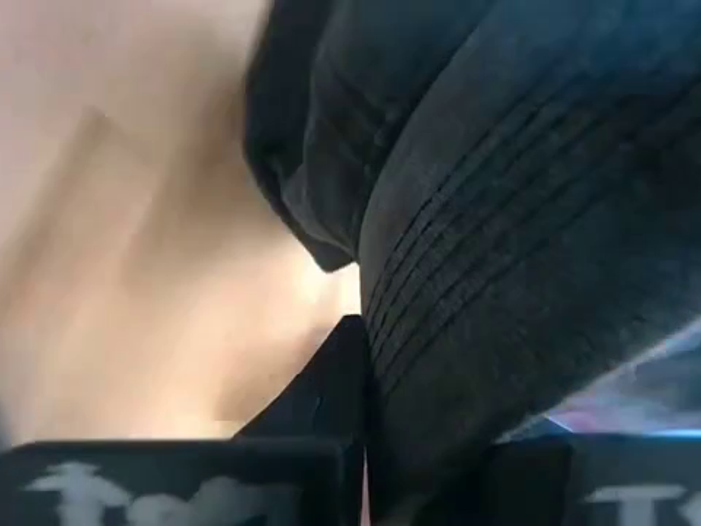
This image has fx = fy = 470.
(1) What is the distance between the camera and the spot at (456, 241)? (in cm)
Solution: 8 cm from the camera.
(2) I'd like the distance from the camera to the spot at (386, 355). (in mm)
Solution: Somewhere near 84 mm.
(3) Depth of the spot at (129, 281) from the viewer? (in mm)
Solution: Its depth is about 212 mm.
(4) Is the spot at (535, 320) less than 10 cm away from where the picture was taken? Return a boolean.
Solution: true
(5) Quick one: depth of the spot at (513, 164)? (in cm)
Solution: Depth: 7 cm.
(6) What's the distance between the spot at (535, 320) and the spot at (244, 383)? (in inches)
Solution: About 8 in.
